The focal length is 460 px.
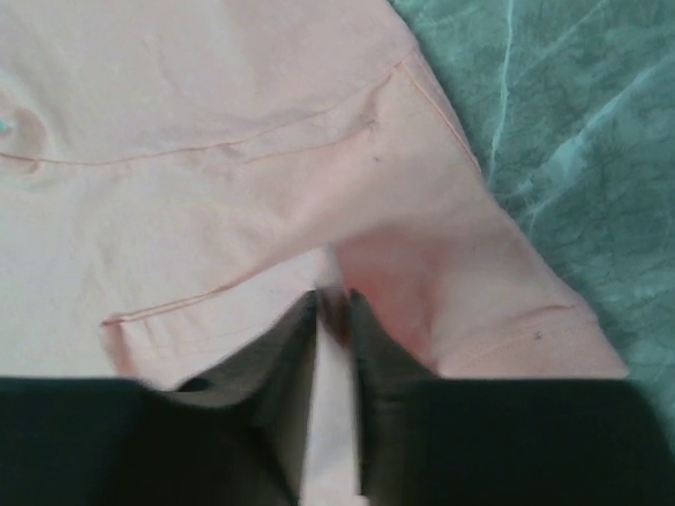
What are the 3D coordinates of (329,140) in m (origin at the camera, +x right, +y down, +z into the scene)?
(-0.003, -0.047, 0.188)

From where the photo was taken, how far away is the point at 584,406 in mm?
32

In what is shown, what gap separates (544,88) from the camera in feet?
0.54

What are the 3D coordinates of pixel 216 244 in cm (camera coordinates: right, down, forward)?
(-5.9, -0.4, 22.1)

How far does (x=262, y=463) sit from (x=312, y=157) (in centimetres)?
14.9

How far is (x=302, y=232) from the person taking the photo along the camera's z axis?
20.5cm

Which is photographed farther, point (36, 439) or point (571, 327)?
point (571, 327)

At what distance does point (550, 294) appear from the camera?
0.589 feet

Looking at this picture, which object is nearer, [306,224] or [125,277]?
[306,224]

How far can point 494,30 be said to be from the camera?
0.16m

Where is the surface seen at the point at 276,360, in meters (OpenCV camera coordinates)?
(-0.012, 0.021, 0.090)

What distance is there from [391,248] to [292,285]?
51mm

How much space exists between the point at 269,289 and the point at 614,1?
0.584 feet

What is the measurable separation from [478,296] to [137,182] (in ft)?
0.56

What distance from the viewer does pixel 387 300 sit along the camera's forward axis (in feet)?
0.66

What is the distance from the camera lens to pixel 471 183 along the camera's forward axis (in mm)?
176

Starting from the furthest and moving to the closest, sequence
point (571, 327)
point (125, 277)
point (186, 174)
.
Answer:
point (125, 277) → point (186, 174) → point (571, 327)

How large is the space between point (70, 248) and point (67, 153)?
0.170 feet

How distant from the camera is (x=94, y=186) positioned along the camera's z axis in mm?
232

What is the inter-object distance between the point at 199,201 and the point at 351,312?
12.4 cm

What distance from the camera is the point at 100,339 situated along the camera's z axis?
26.3 centimetres

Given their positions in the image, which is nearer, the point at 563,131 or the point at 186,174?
the point at 563,131

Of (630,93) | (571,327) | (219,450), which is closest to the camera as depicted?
(219,450)
